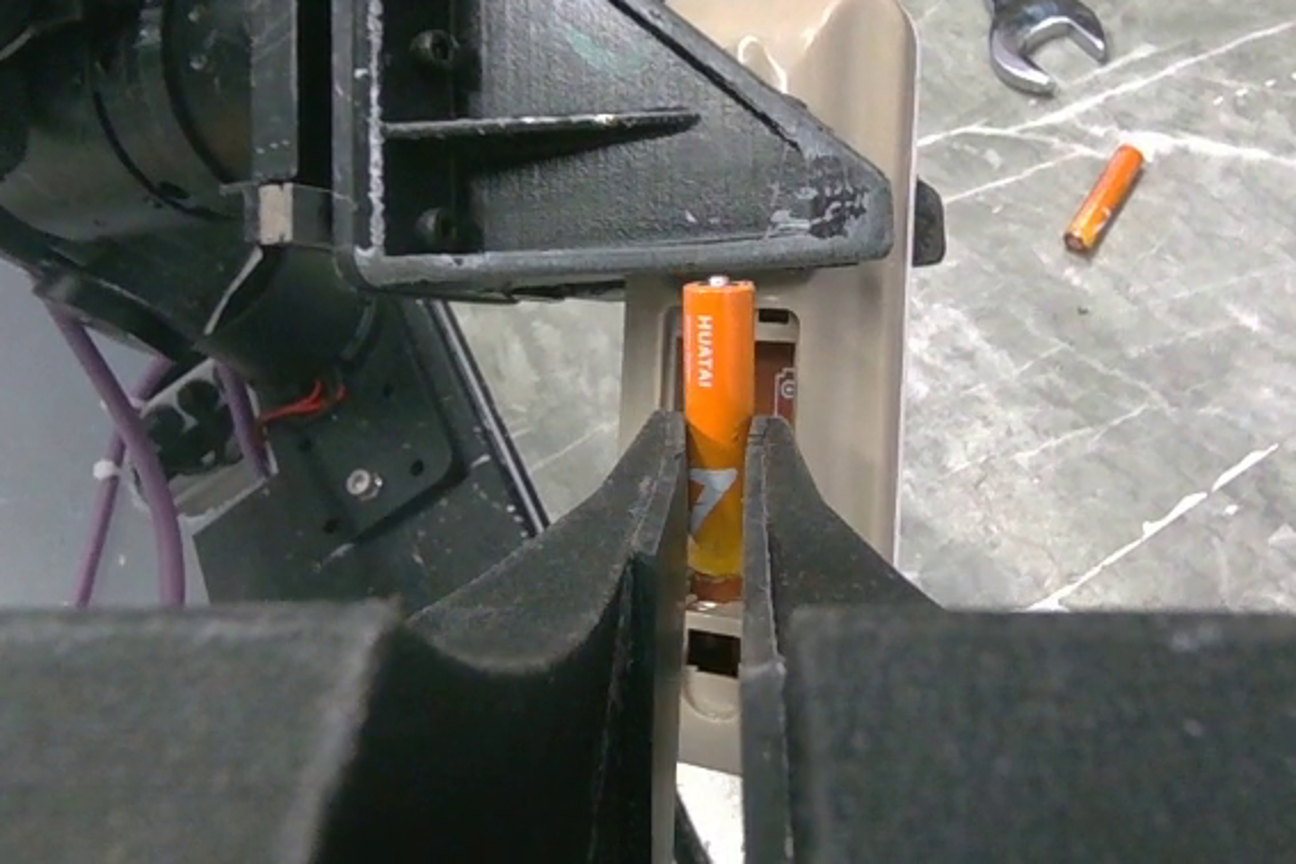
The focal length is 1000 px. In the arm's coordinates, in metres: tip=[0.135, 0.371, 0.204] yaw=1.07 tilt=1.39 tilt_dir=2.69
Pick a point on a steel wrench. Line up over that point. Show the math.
Steel wrench: pixel (1034, 17)
Spot straight below the gripper: (720, 435)
Gap right in the image ≈ 0.069 m
Gap up in the image ≈ 0.244 m
Image right, in the arm's axes = (cos(yaw), sin(yaw)) = (cos(1.07), sin(1.07)) = (0.480, 0.877)
Image up, in the arm's axes = (-sin(yaw), cos(yaw)) = (-0.877, 0.480)
Move = gap right × image right + gap up × image up = 0.069 × (0.480, 0.877) + 0.244 × (-0.877, 0.480) = (-0.181, 0.178) m
Goal = tip + move = (0.135, 0.371) + (-0.181, 0.178) = (-0.046, 0.549) m
Length of the move = √((-0.181)² + 0.178²) = 0.254 m
Lined up already (within 0.02 m)? 0.254 ≥ 0.02, so no
